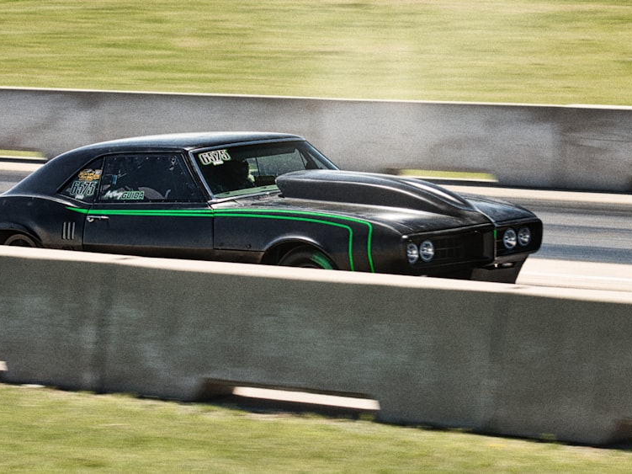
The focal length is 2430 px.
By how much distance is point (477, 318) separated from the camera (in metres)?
11.2

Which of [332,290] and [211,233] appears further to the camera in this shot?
[211,233]

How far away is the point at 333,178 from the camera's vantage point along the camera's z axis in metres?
16.9

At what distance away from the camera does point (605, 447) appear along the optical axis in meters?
10.7

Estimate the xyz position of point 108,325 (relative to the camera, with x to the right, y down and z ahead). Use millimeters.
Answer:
(-1100, 469, 12908)

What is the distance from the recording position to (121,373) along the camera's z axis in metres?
12.9

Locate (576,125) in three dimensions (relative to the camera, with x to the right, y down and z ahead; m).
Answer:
(3.03, -1.29, 28.37)

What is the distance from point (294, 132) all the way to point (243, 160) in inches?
567

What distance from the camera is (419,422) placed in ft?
37.6

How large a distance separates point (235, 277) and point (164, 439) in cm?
162

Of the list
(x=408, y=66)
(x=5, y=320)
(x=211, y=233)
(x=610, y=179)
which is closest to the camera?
(x=5, y=320)

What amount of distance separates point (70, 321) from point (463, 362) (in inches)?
107

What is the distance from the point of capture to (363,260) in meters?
15.0

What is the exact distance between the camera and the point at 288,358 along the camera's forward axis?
1204 centimetres

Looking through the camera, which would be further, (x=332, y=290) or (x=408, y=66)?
(x=408, y=66)

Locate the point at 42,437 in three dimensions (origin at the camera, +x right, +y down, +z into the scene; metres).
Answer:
(-1.22, 0.89, 10.84)

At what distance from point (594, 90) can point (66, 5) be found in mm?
23587

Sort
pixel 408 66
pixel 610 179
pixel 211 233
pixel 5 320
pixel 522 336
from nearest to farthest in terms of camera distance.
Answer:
pixel 522 336 < pixel 5 320 < pixel 211 233 < pixel 610 179 < pixel 408 66

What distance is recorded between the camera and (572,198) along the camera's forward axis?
25071 mm

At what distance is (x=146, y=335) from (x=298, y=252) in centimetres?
306

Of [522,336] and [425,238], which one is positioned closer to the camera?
[522,336]

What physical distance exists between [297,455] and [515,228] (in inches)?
269

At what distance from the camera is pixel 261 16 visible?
56113 millimetres
